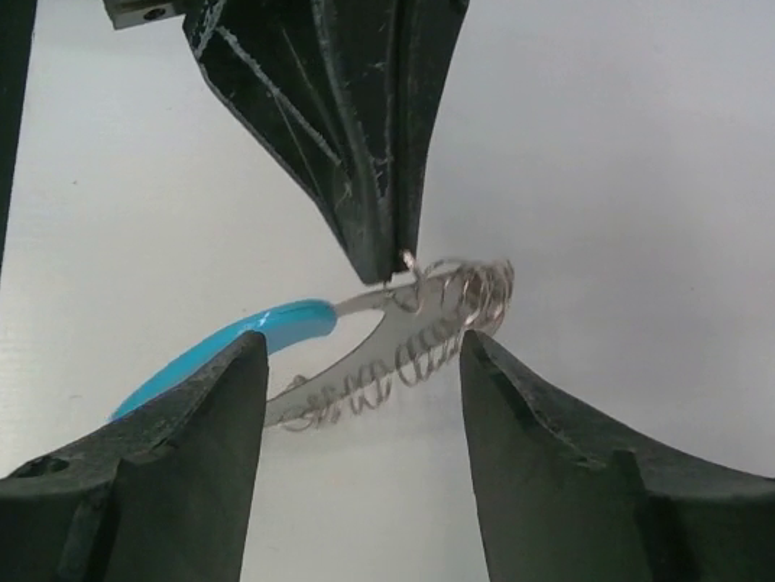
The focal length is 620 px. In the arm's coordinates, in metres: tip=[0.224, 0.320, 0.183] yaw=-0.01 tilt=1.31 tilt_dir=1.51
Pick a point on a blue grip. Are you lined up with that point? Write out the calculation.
Blue grip: at (294, 322)
Going straight down, the gripper lands at: (298, 449)
Offset right in the image ≈ -0.015 m
Offset up in the image ≈ 0.015 m
Image right, in the arm's axes = (cos(yaw), sin(yaw)) = (cos(-0.01), sin(-0.01)) = (1.000, -0.010)
Image up, in the arm's axes = (-sin(yaw), cos(yaw)) = (0.010, 1.000)
Move = offset right * image right + offset up * image up = -0.015 * (1.000, -0.010) + 0.015 * (0.010, 1.000) = (-0.015, 0.015) m
Target = tip + move = (0.224, 0.320) + (-0.015, 0.015) = (0.209, 0.335) m
Length of the move = sqrt((-0.015)^2 + 0.015^2) = 0.021 m
Lined up (within 0.02 m)? 0.021 >= 0.02, so no
